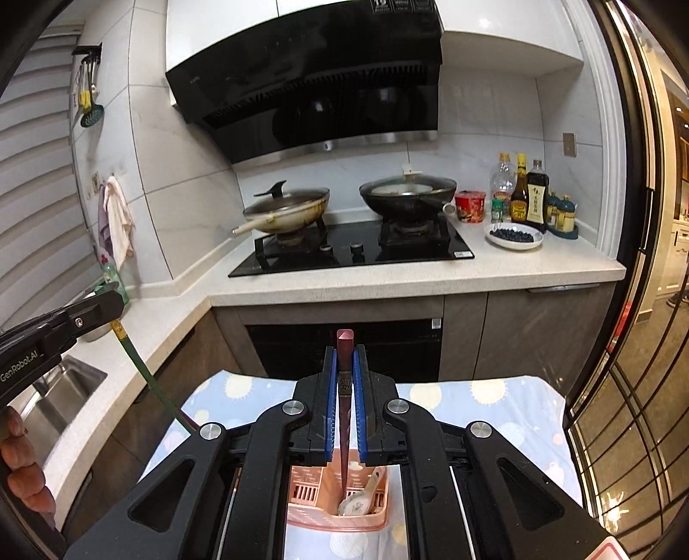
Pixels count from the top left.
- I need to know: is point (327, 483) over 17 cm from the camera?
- yep
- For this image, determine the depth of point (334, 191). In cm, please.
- Roughly 111.4 cm from the viewpoint.
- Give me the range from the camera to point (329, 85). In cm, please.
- It's about 69.7 cm away.
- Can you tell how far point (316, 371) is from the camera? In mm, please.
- Roughly 848 mm.
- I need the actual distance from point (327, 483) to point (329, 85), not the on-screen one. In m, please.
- Roughly 1.000 m.
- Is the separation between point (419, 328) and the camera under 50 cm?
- nope
